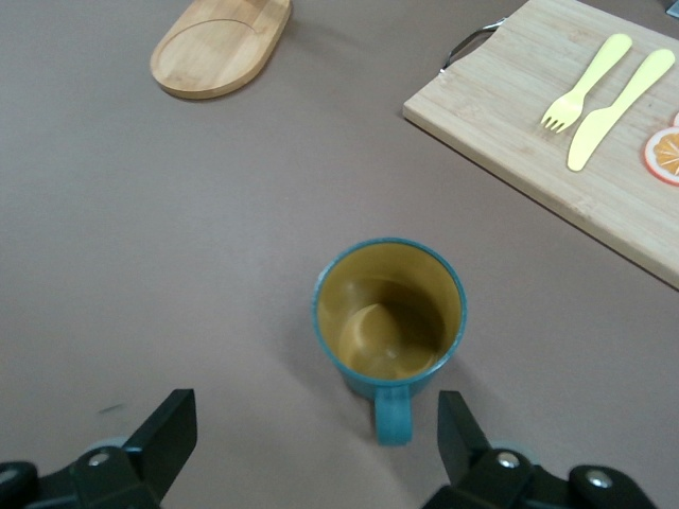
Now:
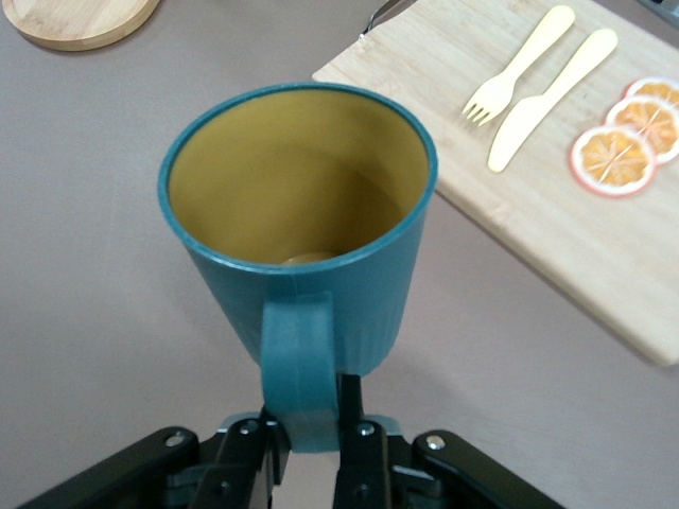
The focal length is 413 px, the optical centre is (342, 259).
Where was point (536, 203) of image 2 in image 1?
[616, 195]
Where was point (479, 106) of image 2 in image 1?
[553, 119]
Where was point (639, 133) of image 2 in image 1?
out of view
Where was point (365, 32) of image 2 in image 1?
[445, 67]
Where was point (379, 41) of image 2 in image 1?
[458, 74]
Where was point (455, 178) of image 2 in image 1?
[539, 178]
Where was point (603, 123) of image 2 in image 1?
[671, 125]
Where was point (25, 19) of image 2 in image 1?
[168, 78]
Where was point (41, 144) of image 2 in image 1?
[183, 170]
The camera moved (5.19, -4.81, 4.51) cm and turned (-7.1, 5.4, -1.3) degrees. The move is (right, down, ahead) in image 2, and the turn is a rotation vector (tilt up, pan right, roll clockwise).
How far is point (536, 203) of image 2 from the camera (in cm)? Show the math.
Match in image 1: (616, 195)
Lens distortion: small
With the camera's turn undone = (616, 195) rotated by (7.1, -5.4, 1.3) degrees = (571, 152)
Disparity in y = 152 - 203 = -51 px
Pixels from centre = 152 - 259 = -107 px
Depth = (focal length * move down - pixels from centre * move ahead) / disparity = (413 * (-4.81) - (-107) * 4.51) / (-51) = (-1986.53 - (-482.57)) / (-51) = -1503.96 / (-51) = 29.5 cm
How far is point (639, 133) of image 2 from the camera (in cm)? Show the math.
Match in image 1: out of view, so can't triangulate
Depth by eye ~ 30.8 cm
